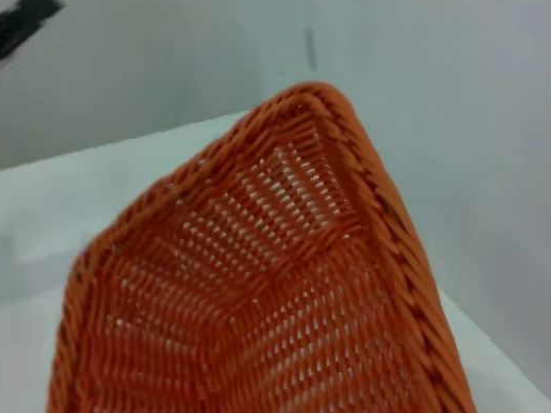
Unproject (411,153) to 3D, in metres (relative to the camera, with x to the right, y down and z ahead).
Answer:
(0.109, -0.042, 0.499)

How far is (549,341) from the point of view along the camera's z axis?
41.7 cm

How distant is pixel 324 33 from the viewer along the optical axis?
0.568 metres

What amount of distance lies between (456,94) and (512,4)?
0.278 ft

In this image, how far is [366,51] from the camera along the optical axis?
0.506m

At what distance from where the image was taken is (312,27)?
58.3 centimetres

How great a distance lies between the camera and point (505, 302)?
450 millimetres

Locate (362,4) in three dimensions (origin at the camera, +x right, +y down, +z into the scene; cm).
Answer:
(6.8, -15.7, 48.6)

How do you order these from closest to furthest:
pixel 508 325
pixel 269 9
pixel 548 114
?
1. pixel 548 114
2. pixel 508 325
3. pixel 269 9

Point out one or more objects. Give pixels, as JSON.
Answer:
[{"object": "orange basket", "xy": [263, 293]}]

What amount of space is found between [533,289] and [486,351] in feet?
0.298

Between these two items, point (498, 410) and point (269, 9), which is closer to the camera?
point (498, 410)

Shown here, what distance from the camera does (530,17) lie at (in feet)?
1.081

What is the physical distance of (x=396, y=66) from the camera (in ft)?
1.550

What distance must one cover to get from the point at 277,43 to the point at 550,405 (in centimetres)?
44.1

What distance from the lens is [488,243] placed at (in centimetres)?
44.2

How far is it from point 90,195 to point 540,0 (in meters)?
0.569

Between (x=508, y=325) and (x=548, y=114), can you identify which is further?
(x=508, y=325)
